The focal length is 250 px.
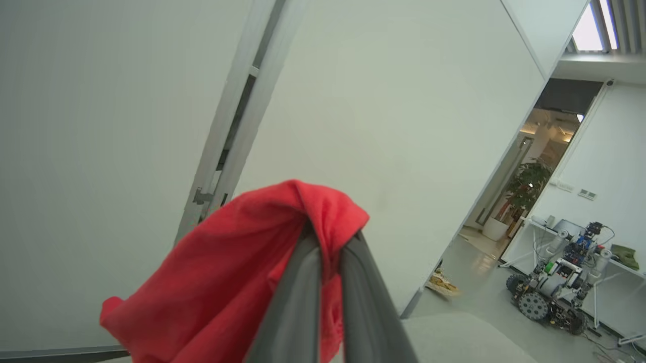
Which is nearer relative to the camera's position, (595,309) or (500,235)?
(595,309)

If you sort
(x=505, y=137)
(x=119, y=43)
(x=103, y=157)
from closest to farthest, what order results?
(x=119, y=43) → (x=103, y=157) → (x=505, y=137)

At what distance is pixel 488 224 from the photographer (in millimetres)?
3988

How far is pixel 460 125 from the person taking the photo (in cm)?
79.3

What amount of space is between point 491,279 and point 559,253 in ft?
2.18

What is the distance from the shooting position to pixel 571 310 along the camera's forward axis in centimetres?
188.2

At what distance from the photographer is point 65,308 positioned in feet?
1.54

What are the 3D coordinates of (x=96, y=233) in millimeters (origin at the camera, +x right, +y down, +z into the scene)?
(-423, 100, 447)

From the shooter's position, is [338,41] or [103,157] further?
[338,41]

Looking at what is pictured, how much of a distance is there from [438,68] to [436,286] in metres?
1.65

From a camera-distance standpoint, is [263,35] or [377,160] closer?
[263,35]

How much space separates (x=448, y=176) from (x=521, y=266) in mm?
3013

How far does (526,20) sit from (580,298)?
2417 millimetres

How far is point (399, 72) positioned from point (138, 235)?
2.237ft

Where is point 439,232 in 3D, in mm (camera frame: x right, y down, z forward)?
(485, 217, 1022)

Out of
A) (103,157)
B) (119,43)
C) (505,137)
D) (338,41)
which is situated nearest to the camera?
(119,43)

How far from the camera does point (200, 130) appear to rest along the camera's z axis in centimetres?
46.3

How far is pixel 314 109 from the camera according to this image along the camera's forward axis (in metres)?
0.54

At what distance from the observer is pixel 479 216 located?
407.7 centimetres

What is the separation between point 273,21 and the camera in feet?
1.46

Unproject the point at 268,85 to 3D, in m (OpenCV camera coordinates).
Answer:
(-0.106, -0.188, 0.484)

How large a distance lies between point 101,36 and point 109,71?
50mm

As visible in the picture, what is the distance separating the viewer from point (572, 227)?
2.50 meters
